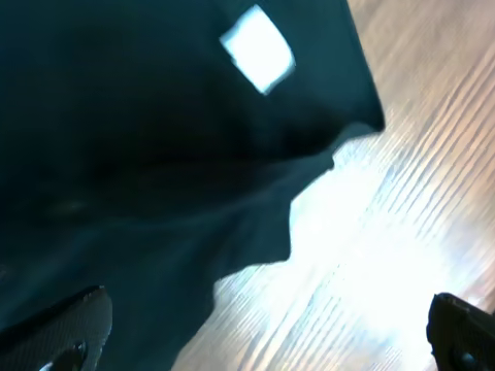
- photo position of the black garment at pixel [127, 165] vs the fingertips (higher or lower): higher
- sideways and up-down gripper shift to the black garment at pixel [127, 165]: 77 mm left, 3 mm up
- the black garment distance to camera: 180 mm
